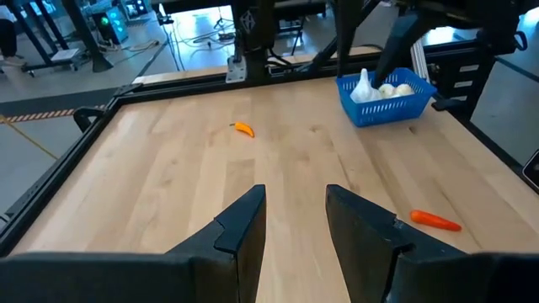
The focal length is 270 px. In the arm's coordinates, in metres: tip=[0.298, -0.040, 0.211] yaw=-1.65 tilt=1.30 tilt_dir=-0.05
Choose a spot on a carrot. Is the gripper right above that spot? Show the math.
Carrot: at (424, 218)
Going straight down, the gripper lands: below the picture
Offset right in the picture ≈ 0.154 m
Offset up in the picture ≈ 0.147 m
Picture right, in the arm's axes = (cos(yaw), sin(yaw)) = (cos(-1.65), sin(-1.65)) = (-0.079, -0.997)
Picture up, in the arm's axes = (-sin(yaw), cos(yaw)) = (0.997, -0.079)
Move = offset right × picture right + offset up × picture up = 0.154 × (-0.079, -0.997) + 0.147 × (0.997, -0.079) = (0.134, -0.165) m
Target = tip + move = (0.298, -0.040) + (0.134, -0.165) = (0.432, -0.205) m
Length of the move = √(0.134² + (-0.165)²) = 0.213 m
Lined up (within 0.02 m)? 0.213 ≥ 0.02, so no
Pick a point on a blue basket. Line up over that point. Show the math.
Blue basket: at (384, 110)
Going straight down, the gripper lands: below the picture
Offset right in the picture ≈ 0.172 m
Offset up in the picture ≈ 0.363 m
Picture right, in the arm's axes = (cos(yaw), sin(yaw)) = (cos(-1.65), sin(-1.65)) = (-0.079, -0.997)
Picture up, in the arm's axes = (-sin(yaw), cos(yaw)) = (0.997, -0.079)
Move = offset right × picture right + offset up × picture up = 0.172 × (-0.079, -0.997) + 0.363 × (0.997, -0.079) = (0.348, -0.200) m
Target = tip + move = (0.298, -0.040) + (0.348, -0.200) = (0.646, -0.240) m
Length of the move = √(0.348² + (-0.200)²) = 0.401 m
Lined up before moving (within 0.02 m)? 0.401 ≥ 0.02, so no
